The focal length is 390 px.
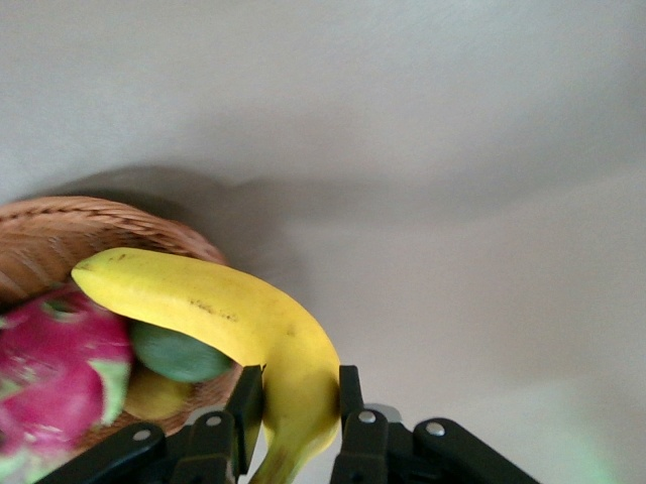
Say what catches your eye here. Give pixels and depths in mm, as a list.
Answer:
- banana (223, 314): 168 mm

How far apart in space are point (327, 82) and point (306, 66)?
0.76 inches

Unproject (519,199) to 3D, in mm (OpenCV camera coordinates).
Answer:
(162, -37, 325)

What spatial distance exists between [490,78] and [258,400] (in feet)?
0.897

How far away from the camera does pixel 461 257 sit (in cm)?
34.9

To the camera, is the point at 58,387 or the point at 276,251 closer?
the point at 58,387

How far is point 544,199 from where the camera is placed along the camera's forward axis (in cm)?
32.5

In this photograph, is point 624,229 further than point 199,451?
Yes

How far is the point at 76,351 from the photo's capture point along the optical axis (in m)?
0.270

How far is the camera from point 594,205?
0.325 meters

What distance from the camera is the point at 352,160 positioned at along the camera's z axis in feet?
1.038

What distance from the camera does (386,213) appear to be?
0.334m

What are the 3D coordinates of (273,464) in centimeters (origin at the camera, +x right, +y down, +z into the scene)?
(-1.8, 7.6, 13.3)

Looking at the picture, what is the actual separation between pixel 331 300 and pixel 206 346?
0.399ft

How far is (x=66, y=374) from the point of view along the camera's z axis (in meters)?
0.265

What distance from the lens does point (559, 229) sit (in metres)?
0.335

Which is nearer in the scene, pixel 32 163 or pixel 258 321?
pixel 258 321

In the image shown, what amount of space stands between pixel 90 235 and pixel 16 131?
0.111 metres
